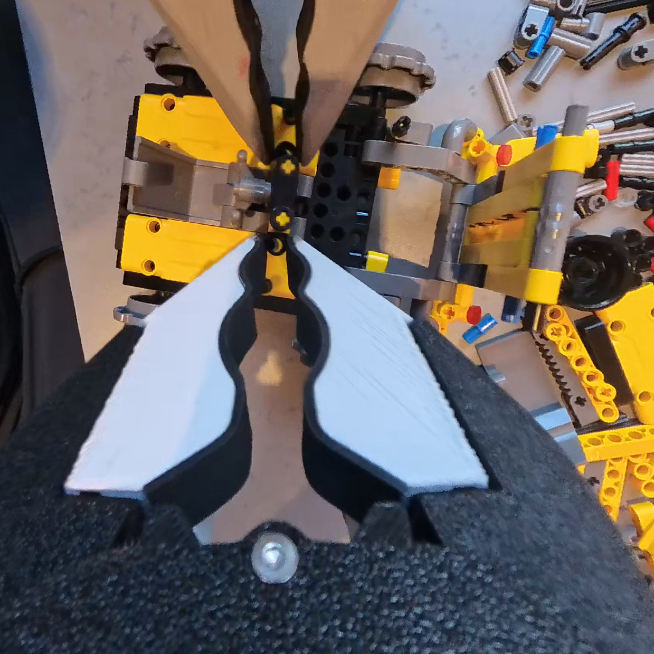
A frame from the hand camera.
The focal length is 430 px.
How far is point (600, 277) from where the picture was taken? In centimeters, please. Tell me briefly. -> Point (600, 277) lies at roughly 18.7 cm from the camera.
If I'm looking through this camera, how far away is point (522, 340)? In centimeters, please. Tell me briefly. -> Point (522, 340) is at a depth of 20.1 cm.
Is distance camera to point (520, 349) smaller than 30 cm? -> Yes
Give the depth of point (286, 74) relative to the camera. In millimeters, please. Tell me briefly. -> Point (286, 74) is at a depth of 183 mm.
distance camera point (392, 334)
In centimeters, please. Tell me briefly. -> Measured from the camera, point (392, 334) is 9.7 cm away.
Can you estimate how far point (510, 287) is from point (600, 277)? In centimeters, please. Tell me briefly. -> Between point (600, 277) and point (510, 287), the distance is 8.8 cm.
